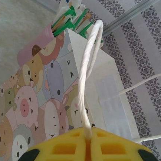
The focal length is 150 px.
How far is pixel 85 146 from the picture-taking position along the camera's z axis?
0.07 meters

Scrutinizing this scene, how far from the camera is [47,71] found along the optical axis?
0.18 m

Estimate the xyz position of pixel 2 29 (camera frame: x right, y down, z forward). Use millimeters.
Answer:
(-229, -148, 435)

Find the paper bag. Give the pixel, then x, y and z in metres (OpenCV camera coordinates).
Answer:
(41, 102), at (-0.048, 0.027, 0.185)

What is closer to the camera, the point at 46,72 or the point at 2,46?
the point at 46,72

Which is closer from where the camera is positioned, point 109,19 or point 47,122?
point 47,122

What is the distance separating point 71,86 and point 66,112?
0.03 meters

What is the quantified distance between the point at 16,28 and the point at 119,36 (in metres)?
0.63

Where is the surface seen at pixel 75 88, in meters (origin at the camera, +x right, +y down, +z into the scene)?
(-0.005, 0.008, 0.149)

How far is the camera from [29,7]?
1.876 feet

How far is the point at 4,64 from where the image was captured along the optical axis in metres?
0.40

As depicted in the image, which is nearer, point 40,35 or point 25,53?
point 40,35

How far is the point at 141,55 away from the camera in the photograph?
807 mm

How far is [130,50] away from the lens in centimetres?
85.1

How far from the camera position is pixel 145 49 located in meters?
0.79

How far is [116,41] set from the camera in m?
0.91

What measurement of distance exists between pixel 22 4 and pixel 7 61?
26.7 cm
